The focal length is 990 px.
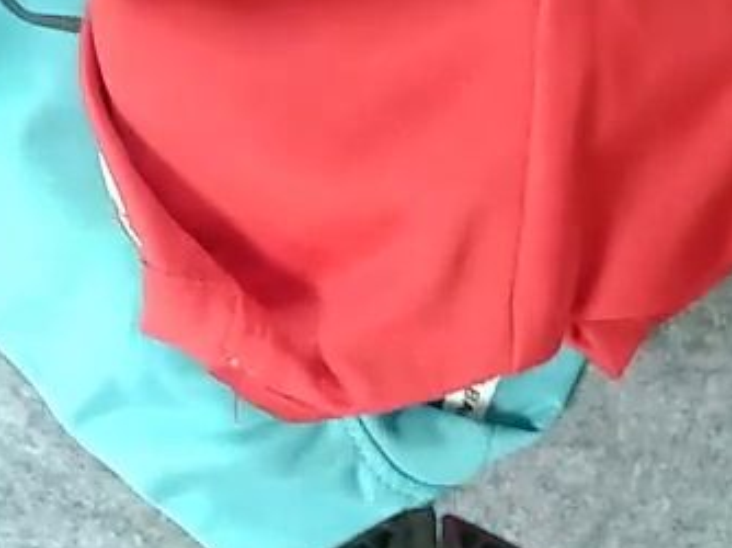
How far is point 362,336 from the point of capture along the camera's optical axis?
17.3 cm

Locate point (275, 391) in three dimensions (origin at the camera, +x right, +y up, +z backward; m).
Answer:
(-0.015, -0.020, -0.169)

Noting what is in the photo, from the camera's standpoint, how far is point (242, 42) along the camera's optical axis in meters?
0.171

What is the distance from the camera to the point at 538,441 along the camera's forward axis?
0.757 feet

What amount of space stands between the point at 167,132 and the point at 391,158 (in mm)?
39

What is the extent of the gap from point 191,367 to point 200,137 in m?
0.060

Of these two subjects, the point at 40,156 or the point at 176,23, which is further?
the point at 40,156

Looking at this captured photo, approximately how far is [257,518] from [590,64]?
0.122 metres

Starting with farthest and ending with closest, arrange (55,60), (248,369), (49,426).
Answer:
(49,426) → (55,60) → (248,369)

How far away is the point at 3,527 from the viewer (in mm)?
267

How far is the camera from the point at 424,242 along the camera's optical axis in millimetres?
168

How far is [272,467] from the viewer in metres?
0.218

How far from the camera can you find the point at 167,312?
0.561 feet

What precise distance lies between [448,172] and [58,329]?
99 mm

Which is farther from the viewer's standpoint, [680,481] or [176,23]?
[680,481]

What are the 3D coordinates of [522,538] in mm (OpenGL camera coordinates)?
(37, -64, -232)

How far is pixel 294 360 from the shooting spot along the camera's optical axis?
6.68 inches

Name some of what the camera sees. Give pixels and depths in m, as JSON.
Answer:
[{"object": "teal shirt", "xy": [18, 211], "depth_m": 0.215}]
